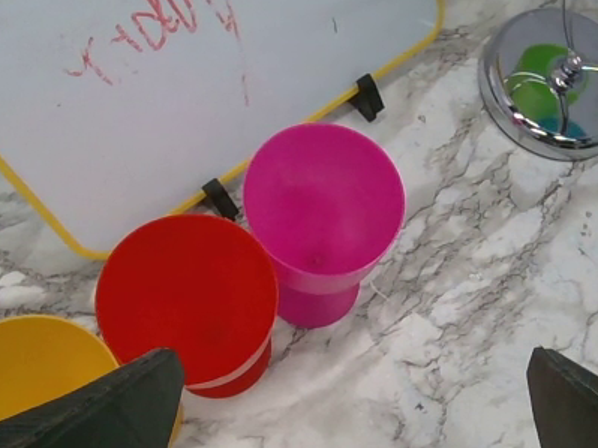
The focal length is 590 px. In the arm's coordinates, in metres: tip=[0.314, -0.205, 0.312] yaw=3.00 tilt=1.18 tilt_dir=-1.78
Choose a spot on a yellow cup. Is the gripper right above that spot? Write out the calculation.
Yellow cup: at (24, 361)
Where the gripper would land: (303, 432)
Gap right in the image ≈ -0.144 m
Gap up in the image ≈ 0.024 m
Image right, in the arm's axes = (cos(yaw), sin(yaw)) = (cos(3.00), sin(3.00)) = (-0.990, 0.141)
Image up, in the arm's axes = (-sin(yaw), cos(yaw)) = (-0.141, -0.990)
Move = gap right * image right + gap up * image up = -0.144 * (-0.990, 0.141) + 0.024 * (-0.141, -0.990) = (0.139, -0.044) m
Target = tip + move = (0.314, -0.205) + (0.139, -0.044) = (0.453, -0.249) m
Distance to move = sqrt(0.139^2 + (-0.044)^2) = 0.146 m
Lined up (within 0.02 m)? 0.146 >= 0.02, so no
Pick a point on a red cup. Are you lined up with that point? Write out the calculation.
Red cup: at (188, 283)
Where the gripper would land: (303, 432)
Gap right in the image ≈ -0.072 m
Gap up in the image ≈ 0.073 m
Image right, in the arm's axes = (cos(yaw), sin(yaw)) = (cos(3.00), sin(3.00)) = (-0.990, 0.141)
Image up, in the arm's axes = (-sin(yaw), cos(yaw)) = (-0.141, -0.990)
Move = gap right * image right + gap up * image up = -0.072 * (-0.990, 0.141) + 0.073 * (-0.141, -0.990) = (0.061, -0.082) m
Target = tip + move = (0.314, -0.205) + (0.061, -0.082) = (0.375, -0.287) m
Distance to move = sqrt(0.061^2 + (-0.082)^2) = 0.102 m
Lined up (within 0.02 m)? 0.102 >= 0.02, so no
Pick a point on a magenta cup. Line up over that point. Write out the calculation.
Magenta cup: at (324, 197)
Where the gripper would land: (303, 432)
Gap right in the image ≈ 0.003 m
Gap up in the image ≈ 0.138 m
Image right, in the arm's axes = (cos(yaw), sin(yaw)) = (cos(3.00), sin(3.00)) = (-0.990, 0.141)
Image up, in the arm's axes = (-sin(yaw), cos(yaw)) = (-0.141, -0.990)
Move = gap right * image right + gap up * image up = 0.003 * (-0.990, 0.141) + 0.138 * (-0.141, -0.990) = (-0.022, -0.136) m
Target = tip + move = (0.314, -0.205) + (-0.022, -0.136) = (0.292, -0.341) m
Distance to move = sqrt((-0.022)^2 + (-0.136)^2) = 0.138 m
Lined up before the move (within 0.02 m)? 0.138 >= 0.02, so no
